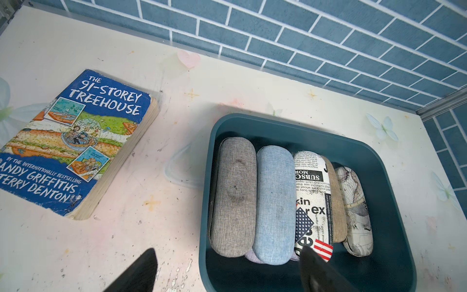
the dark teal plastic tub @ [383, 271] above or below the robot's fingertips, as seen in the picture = below
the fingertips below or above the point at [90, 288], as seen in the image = above
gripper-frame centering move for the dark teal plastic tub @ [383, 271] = right: 10.5 in, down: 8.0 in
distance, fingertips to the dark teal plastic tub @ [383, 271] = 13.8 in
